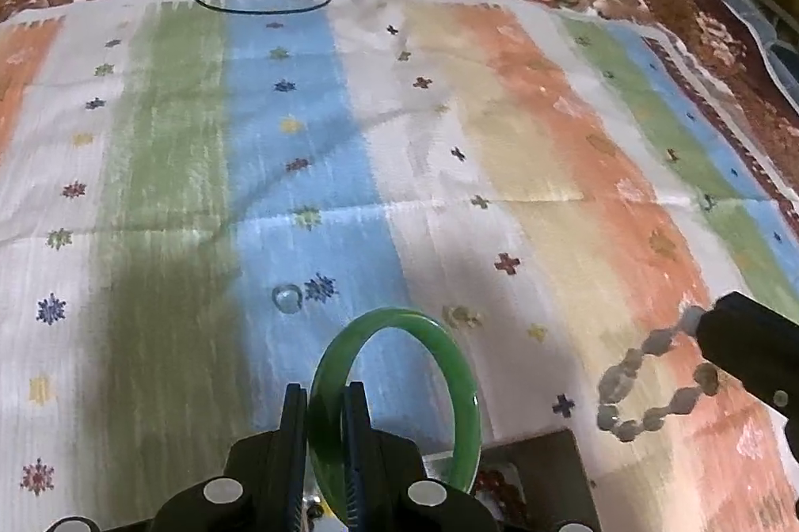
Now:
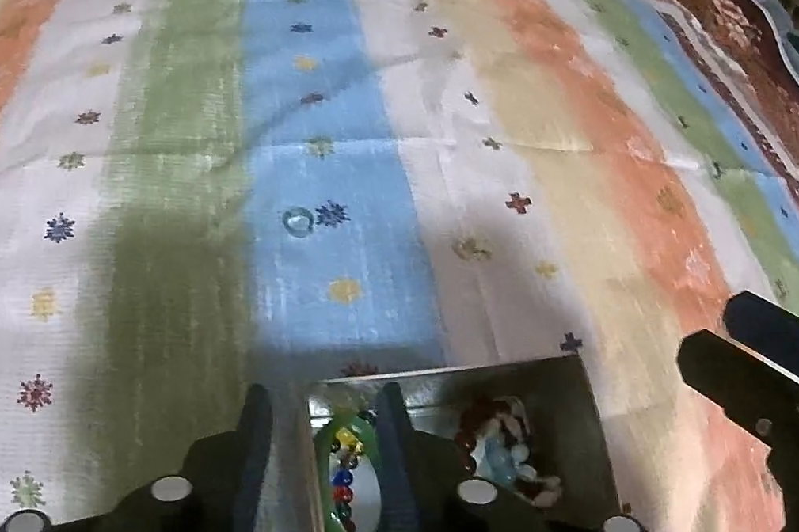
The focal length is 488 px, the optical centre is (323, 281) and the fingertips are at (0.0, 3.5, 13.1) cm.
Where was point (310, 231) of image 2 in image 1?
[299, 307]
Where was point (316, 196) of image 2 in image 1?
[304, 270]
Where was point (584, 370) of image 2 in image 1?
[575, 436]
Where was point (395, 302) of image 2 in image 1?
[387, 378]
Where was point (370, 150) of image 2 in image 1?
[357, 217]
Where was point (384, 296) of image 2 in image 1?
[376, 372]
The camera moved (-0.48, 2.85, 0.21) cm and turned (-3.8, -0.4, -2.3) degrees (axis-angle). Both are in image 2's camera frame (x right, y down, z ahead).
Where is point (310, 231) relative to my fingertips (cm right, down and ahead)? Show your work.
Same point in image 1: (299, 307)
Lens distortion: small
Corrected for the turn = (299, 307) rotated by (3.8, 0.4, 2.3) degrees = (302, 274)
Shift in y = 274 - 231 = 43 px
Pixels from centre = 274 - 281 = -7 px
Depth = (focal length · move down - pixels from centre · move ahead) / shift = (488 · 2.85 - (-7) · 0.21) / 43 = (1390.8 - (-1.47)) / 43 = 1392.27 / 43 = 32.4 cm
Right of the camera = (x - centre x) · depth / focal length = (310 - 323) · 32.4 / 488 = -0.9 cm
Down from the camera = (y - centre y) · depth / focal length = (231 - 281) · 32.4 / 488 = -3.3 cm
From the fingertips = (right, down, depth) - fingertips = (-0.9, -3.3, 32.4) - (0.0, 3.5, 13.1) = (-0.9, -6.8, 19.3) cm
Between the fingers? no
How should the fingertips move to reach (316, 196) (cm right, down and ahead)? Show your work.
Same point in image 1: (304, 270)
Lens distortion: small
Corrected for the turn = (304, 270) rotated by (3.8, 0.4, 2.3) degrees = (308, 237)
Shift in y = 237 - 196 = 41 px
Pixels from centre = 237 - 281 = -44 px
Depth = (focal length · move down - pixels from centre · move ahead) / shift = (488 · 2.85 - (-44) · 0.21) / 41 = (1390.8 - (-9.24)) / 41 = 1400.04 / 41 = 34.1 cm
Right of the camera = (x - centre x) · depth / focal length = (316 - 323) · 34.1 / 488 = -0.5 cm
Down from the camera = (y - centre y) · depth / focal length = (196 - 281) · 34.1 / 488 = -5.9 cm
From the fingertips = (right, down, depth) - fingertips = (-0.5, -5.9, 34.1) - (0.0, 3.5, 13.1) = (-0.5, -9.4, 21.0) cm
Between the fingers? no
